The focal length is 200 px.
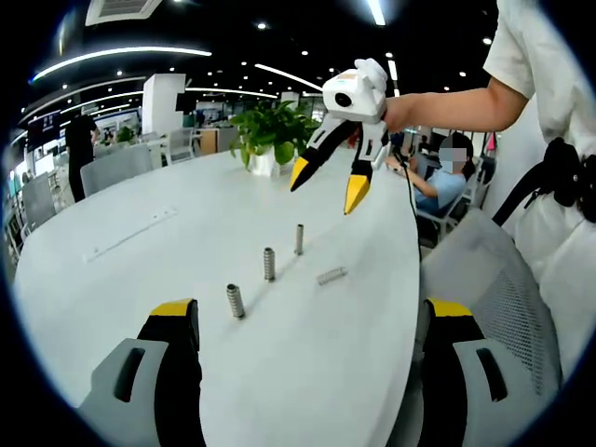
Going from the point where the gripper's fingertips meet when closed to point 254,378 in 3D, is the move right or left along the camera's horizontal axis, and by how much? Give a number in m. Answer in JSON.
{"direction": "left", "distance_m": 0.059}

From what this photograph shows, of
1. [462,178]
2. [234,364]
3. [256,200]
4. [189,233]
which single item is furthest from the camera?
[462,178]

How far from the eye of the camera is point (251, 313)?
0.234 m

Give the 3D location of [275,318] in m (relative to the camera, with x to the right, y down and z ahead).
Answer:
(-0.041, 0.131, 0.233)

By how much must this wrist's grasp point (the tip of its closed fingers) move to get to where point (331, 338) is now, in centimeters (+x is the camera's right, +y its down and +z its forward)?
(2.8, 9.1, 9.6)

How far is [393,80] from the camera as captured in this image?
3965mm

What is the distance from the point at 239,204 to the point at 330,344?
16.62 inches

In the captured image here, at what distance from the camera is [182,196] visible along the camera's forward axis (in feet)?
1.772

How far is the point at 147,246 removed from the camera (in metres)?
0.312

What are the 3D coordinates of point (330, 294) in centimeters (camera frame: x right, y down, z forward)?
(3.6, 11.4, 27.8)

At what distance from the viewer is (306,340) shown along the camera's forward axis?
208mm

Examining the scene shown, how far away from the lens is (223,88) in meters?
4.972

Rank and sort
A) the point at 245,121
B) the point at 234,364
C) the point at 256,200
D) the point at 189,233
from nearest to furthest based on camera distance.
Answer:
the point at 234,364 < the point at 189,233 < the point at 256,200 < the point at 245,121

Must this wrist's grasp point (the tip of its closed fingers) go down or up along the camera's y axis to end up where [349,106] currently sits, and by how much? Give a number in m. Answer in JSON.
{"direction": "up", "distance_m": 0.202}

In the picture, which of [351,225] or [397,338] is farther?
[351,225]

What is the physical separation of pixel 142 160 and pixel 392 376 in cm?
128.0

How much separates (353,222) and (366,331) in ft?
0.998

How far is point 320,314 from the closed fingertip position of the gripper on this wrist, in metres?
0.149

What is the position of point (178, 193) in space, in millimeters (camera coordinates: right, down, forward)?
(-426, -82, 555)

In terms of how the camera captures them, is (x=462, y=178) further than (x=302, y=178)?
Yes

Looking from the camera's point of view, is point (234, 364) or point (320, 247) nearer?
point (234, 364)

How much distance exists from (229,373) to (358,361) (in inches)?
5.85

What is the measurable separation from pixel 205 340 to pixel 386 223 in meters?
0.481

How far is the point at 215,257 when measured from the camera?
322mm

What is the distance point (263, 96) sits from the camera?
5620 millimetres

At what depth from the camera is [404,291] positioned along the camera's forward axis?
286 millimetres

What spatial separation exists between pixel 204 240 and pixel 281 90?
673.5 cm
